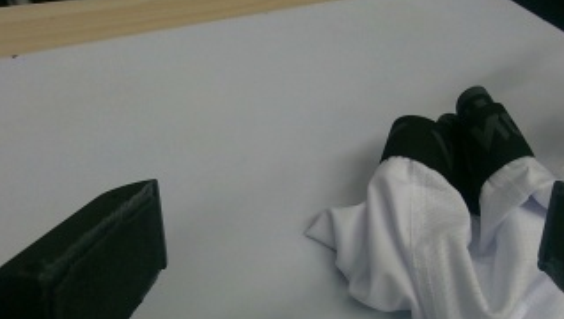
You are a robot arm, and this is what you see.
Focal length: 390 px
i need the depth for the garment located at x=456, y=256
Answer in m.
0.161 m

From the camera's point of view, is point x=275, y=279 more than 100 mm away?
Yes

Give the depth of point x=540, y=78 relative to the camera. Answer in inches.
15.3 in

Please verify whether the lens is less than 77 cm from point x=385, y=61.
Yes

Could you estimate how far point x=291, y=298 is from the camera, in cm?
18.2 cm

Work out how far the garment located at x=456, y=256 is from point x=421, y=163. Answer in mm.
55 mm

